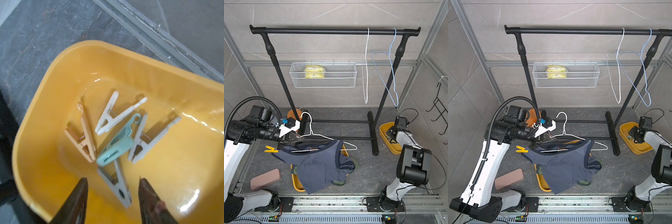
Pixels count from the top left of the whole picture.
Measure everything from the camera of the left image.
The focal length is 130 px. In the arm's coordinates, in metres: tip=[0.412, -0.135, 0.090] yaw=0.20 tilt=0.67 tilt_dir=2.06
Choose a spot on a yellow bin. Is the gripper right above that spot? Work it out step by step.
Yellow bin: pixel (194, 155)
Spot straight below the gripper: (127, 164)
Gap right in the image ≈ 0.081 m
Gap up in the image ≈ 0.013 m
Image right, in the arm's axes = (cos(yaw), sin(yaw)) = (cos(0.20), sin(0.20)) = (0.980, 0.199)
Image up, in the arm's axes = (-sin(yaw), cos(yaw)) = (-0.199, 0.980)
Move = gap right · image right + gap up · image up = 0.081 · (0.980, 0.199) + 0.013 · (-0.199, 0.980) = (0.077, 0.029) m
New position = tip + move = (0.412, -0.135) + (0.077, 0.029) = (0.489, -0.106) m
Length of the move = √(0.077² + 0.029²) = 0.082 m
Lined up (within 0.02 m)? 0.082 ≥ 0.02, so no
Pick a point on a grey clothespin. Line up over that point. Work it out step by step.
Grey clothespin: pixel (118, 186)
Spot straight below the gripper: (127, 164)
Gap right in the image ≈ -0.010 m
Gap up in the image ≈ -0.024 m
Image right, in the arm's axes = (cos(yaw), sin(yaw)) = (cos(0.20), sin(0.20)) = (0.980, 0.199)
Image up, in the arm's axes = (-sin(yaw), cos(yaw)) = (-0.199, 0.980)
Move = gap right · image right + gap up · image up = -0.010 · (0.980, 0.199) + (-0.024) · (-0.199, 0.980) = (-0.005, -0.026) m
New position = tip + move = (0.412, -0.135) + (-0.005, -0.026) = (0.407, -0.161) m
Length of the move = √((-0.005)² + (-0.026)²) = 0.026 m
Lined up before moving (within 0.02 m)? 0.026 ≥ 0.02, so no
